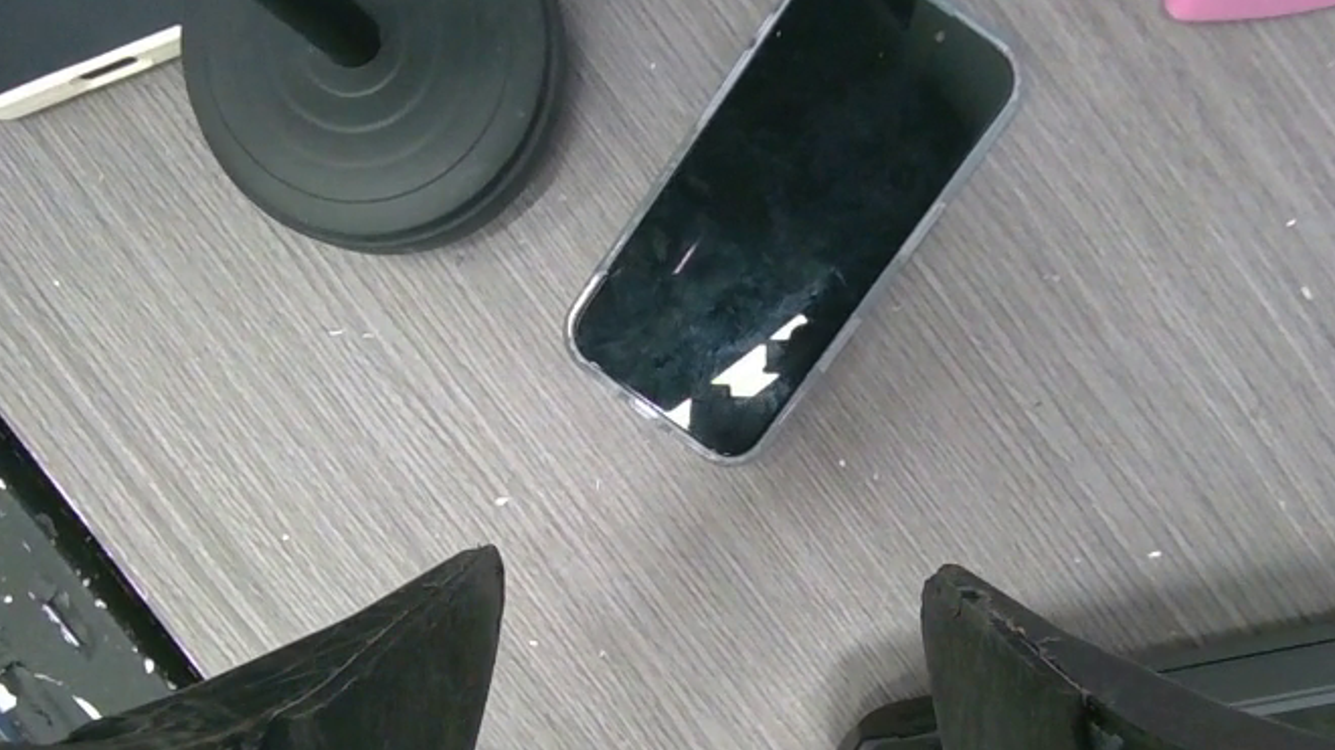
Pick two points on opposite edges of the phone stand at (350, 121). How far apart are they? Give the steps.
Physical span ≈ 10.7 cm
Edges: (197, 121), (549, 121)
Apparent span = 549 − 197 = 352 px
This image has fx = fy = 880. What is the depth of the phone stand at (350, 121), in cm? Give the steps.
Distance from the camera = focal length × physical span ÷ apparent span = 880 × 10.7 ÷ 352 = 26.8 cm
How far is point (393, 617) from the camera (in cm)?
11.1
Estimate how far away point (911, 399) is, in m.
0.278
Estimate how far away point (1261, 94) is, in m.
0.259
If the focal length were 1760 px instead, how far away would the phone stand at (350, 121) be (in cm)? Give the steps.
Distance from the camera = focal length × physical span ÷ apparent span = 1760 × 10.7 ÷ 352 = 53.5 cm
